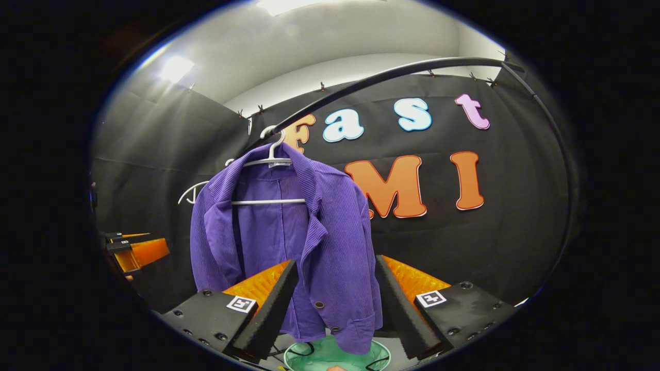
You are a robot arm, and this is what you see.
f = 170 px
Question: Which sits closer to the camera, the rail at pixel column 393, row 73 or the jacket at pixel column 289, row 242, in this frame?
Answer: the rail

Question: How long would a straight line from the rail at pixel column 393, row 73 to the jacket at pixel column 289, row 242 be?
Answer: 42.5 cm

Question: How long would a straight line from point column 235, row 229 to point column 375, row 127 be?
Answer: 84.5 cm

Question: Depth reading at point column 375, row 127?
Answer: 82.7 cm

